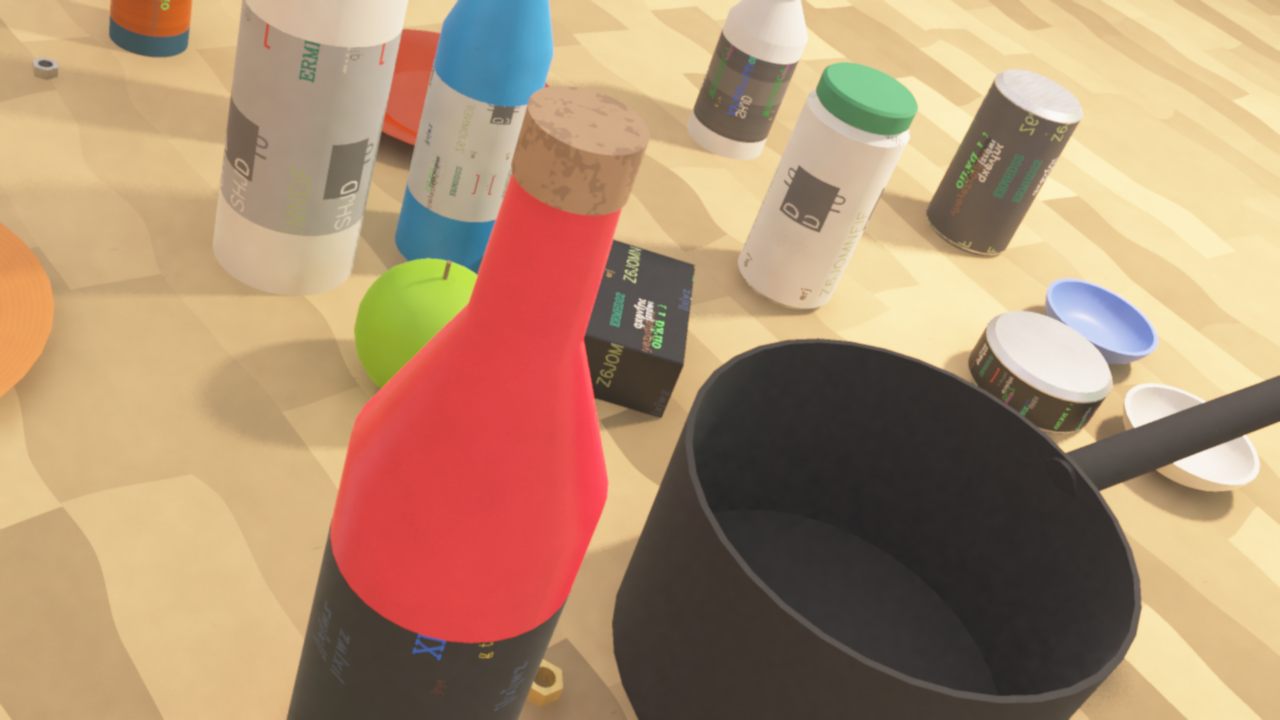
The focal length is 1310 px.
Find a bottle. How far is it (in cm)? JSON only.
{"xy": [480, 455], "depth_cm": 34.2}
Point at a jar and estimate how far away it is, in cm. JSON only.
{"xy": [827, 185], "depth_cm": 77.2}
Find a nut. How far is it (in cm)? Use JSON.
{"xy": [552, 679], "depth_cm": 55.4}
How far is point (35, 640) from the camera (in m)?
0.501
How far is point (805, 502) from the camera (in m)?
0.675
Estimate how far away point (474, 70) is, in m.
0.672
